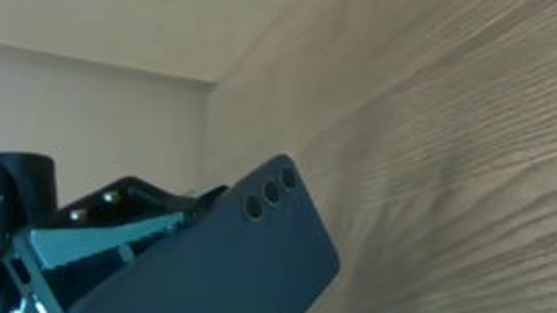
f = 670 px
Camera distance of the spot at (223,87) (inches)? about 37.7 in
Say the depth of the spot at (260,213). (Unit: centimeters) about 33.8 cm
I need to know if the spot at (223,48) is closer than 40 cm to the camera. no
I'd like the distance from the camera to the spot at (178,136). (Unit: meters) about 1.031 m
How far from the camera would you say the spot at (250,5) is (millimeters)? about 758 mm
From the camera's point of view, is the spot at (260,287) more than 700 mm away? no
